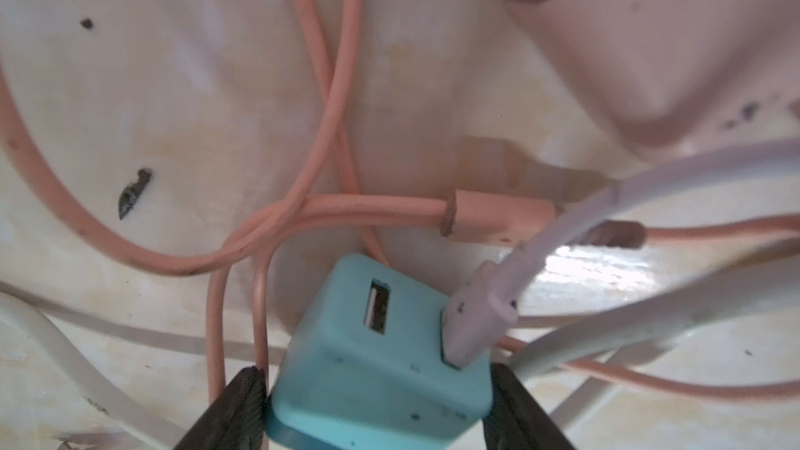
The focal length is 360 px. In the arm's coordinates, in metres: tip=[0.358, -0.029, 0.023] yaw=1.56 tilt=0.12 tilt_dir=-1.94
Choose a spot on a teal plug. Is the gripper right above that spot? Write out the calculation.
Teal plug: at (371, 405)
Spot straight below the gripper: (368, 391)
Gap right in the image ~ 0.002 m
Gap up in the image ~ 0.015 m, ignoring height (the point only appears below the landing spot because of the viewpoint)
Image right, in the arm's axes = (cos(yaw), sin(yaw)) = (cos(1.56), sin(1.56)) = (0.011, 1.000)
Image up, in the arm's axes = (-sin(yaw), cos(yaw)) = (-1.000, 0.011)
Move = gap right * image right + gap up * image up = 0.002 * (0.011, 1.000) + 0.015 * (-1.000, 0.011) = (-0.015, 0.002) m
Target = tip + move = (0.358, -0.029) + (-0.015, 0.002) = (0.343, -0.027) m
Length of the move = sqrt((-0.015)**2 + 0.002**2) = 0.015 m
Lined up (within 0.02 m)? 0.015 < 0.02, so yes
